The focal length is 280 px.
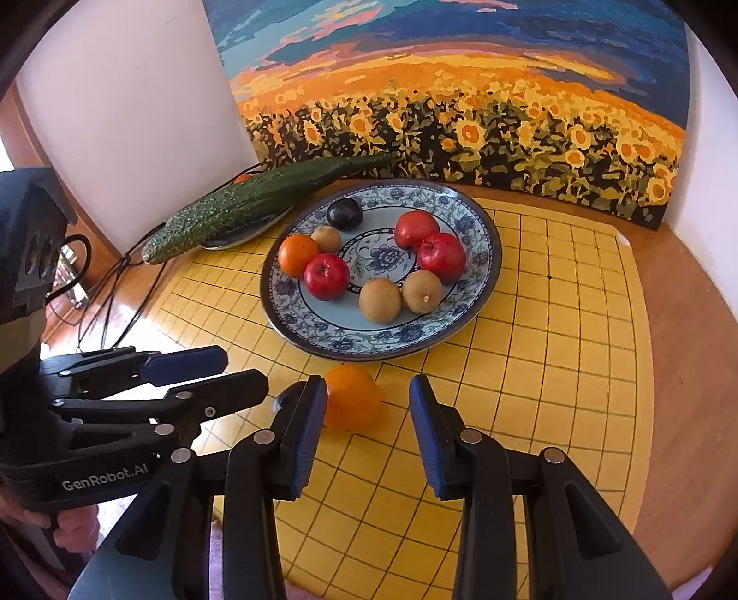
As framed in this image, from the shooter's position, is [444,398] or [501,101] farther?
[501,101]

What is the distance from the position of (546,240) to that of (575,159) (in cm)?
9.0

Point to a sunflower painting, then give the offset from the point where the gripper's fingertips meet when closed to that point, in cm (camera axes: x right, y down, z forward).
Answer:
(461,106), offset (7.9, -21.2, 6.2)

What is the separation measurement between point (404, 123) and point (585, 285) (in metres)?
0.21

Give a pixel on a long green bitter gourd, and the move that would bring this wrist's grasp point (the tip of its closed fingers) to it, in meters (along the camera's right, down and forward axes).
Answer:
(258, 203), offset (-0.104, -0.134, 0.106)

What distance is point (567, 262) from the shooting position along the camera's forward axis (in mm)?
172

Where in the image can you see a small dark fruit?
[286,399]

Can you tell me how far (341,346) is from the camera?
163 millimetres

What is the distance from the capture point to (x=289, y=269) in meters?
0.19

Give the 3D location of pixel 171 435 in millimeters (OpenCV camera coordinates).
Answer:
(-61, 39, 66)

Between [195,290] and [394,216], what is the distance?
211mm

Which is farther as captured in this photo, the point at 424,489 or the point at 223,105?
the point at 223,105

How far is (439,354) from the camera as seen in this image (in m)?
0.16

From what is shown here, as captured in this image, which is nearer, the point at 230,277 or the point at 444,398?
the point at 444,398

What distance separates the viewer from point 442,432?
0.08m

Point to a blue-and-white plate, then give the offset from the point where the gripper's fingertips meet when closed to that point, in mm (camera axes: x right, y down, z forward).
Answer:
(369,351), offset (-1, -13, 25)

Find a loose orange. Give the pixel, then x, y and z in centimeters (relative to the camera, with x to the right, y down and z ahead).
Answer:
(353, 397), at (-0.8, 4.1, 12.9)

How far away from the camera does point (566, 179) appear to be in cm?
19.5

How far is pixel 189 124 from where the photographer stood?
0.961 ft

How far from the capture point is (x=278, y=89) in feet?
0.76

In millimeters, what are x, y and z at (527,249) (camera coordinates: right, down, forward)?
(119, -45, 187)

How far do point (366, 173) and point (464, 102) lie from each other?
13.7cm
